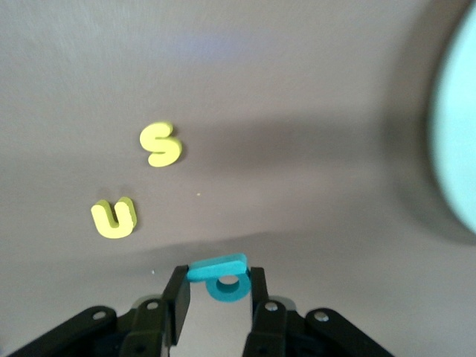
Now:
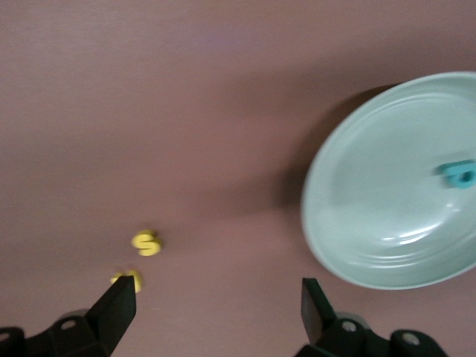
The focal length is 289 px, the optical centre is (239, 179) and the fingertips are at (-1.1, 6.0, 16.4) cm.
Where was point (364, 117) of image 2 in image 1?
out of view
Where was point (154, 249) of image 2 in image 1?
[169, 155]
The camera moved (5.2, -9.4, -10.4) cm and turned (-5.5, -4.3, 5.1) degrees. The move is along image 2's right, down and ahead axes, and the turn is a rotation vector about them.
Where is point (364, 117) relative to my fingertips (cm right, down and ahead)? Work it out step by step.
Same point in image 1: out of view, so can't triangulate
Estimated depth ≈ 22.6 cm
Right of the camera = (x − centre x) × depth ÷ focal length = (364 − 239) × 22.6 ÷ 289 = 9.8 cm
Down from the camera = (y − centre y) × depth ÷ focal length = (117 − 179) × 22.6 ÷ 289 = -4.8 cm
Offset = (right, down, depth) − fingertips = (9.8, -4.8, 22.6) − (-1.1, 6.0, 16.4) = (10.9, -10.8, 6.2) cm
Between the fingers? no
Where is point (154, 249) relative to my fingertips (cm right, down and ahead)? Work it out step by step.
Same point in image 1: (169, 155)
Lens distortion: small
Corrected for the turn = (169, 155) rotated by (5.5, 4.3, -5.1) degrees = (188, 133)
Shift in y = 133 − 249 = -116 px
Pixels from centre = 133 − 179 = -46 px
Depth = (focal length × move down − pixels from centre × move ahead) ÷ shift = (289 × (-9.4) − (-46) × (-10.4)) ÷ (-116) = (-2716.6 − 478.4) ÷ (-116) = -3195 ÷ (-116) = 27.5 cm
Right of the camera = (x − centre x) × depth ÷ focal length = (154 − 239) × 27.5 ÷ 289 = -8.1 cm
Down from the camera = (y − centre y) × depth ÷ focal length = (249 − 179) × 27.5 ÷ 289 = 6.7 cm
Offset = (right, down, depth) − fingertips = (-8.1, 6.7, 27.5) − (-1.1, 6.0, 16.4) = (-7.0, 0.7, 11.1) cm
Between the fingers? no
